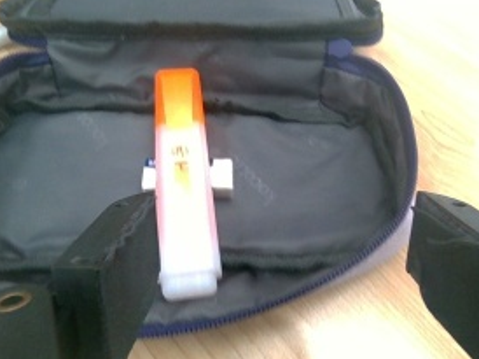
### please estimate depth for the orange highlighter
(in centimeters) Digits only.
15.6

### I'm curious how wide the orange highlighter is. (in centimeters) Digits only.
2.3

